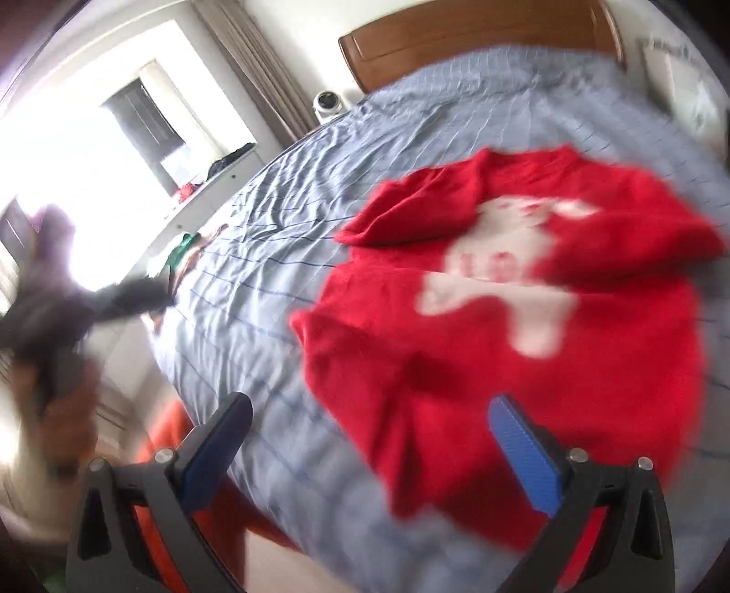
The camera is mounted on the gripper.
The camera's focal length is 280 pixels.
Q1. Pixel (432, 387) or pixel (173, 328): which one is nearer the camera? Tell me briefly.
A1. The nearer one is pixel (432, 387).

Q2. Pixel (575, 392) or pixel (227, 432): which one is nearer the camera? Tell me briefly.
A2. The nearer one is pixel (227, 432).

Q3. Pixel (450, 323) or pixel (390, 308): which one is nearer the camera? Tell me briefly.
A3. The nearer one is pixel (450, 323).

